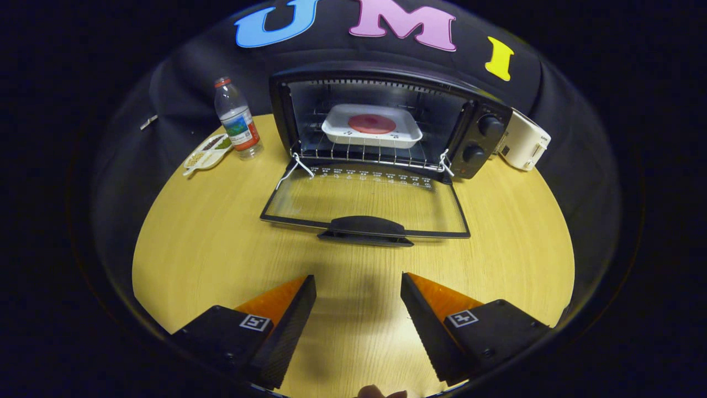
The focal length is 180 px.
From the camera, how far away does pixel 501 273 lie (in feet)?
0.621

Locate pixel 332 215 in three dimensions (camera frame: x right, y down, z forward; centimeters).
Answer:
(-3.5, 1.4, 24.8)

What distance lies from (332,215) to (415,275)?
15.0 cm

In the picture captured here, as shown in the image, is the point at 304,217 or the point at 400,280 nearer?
the point at 400,280

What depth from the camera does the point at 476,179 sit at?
31.1 cm

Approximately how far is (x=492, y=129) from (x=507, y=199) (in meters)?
0.198

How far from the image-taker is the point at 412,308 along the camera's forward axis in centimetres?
10.6

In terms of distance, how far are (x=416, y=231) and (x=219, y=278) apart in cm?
27.9

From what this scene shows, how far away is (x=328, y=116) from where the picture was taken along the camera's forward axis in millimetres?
288

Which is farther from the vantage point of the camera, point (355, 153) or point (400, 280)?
point (355, 153)

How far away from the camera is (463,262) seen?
0.679 ft

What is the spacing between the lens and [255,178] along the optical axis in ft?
0.969

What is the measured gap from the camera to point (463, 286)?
0.186m

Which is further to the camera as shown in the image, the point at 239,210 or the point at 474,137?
the point at 239,210

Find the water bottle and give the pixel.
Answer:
(237, 119)

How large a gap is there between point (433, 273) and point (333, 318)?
0.135 m

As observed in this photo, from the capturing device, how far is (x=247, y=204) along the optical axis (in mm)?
258

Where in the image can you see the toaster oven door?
(364, 202)

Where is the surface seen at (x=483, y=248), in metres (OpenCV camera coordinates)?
(0.188, 0.073, 0.218)
